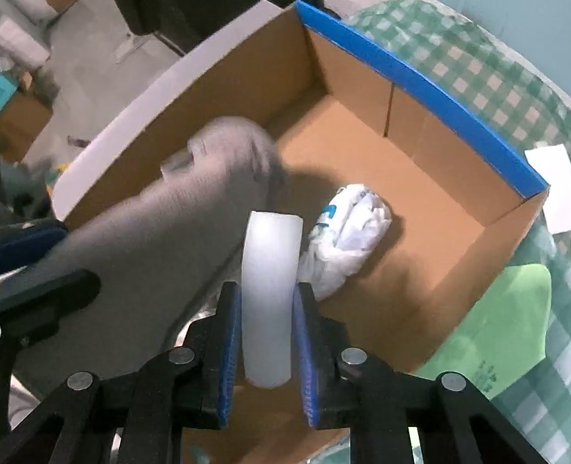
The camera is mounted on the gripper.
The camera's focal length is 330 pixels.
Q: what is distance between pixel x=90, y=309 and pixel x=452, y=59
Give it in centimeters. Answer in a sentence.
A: The straight-line distance between pixel x=90, y=309 and pixel x=452, y=59 is 83.8 centimeters.
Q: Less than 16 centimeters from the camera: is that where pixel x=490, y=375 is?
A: Nope
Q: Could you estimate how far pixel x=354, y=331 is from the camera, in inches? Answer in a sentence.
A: Relative to the camera, pixel x=354, y=331 sits at a depth of 10.2 inches.
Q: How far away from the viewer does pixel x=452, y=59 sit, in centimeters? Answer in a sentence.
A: Pixel x=452, y=59 appears at a camera distance of 64.0 centimeters.
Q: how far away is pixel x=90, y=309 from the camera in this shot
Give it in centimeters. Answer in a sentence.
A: Seen from the camera, pixel x=90, y=309 lies at a depth of 11.8 centimeters.
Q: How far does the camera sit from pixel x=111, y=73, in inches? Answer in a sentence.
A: Measured from the camera, pixel x=111, y=73 is 52.3 inches away.
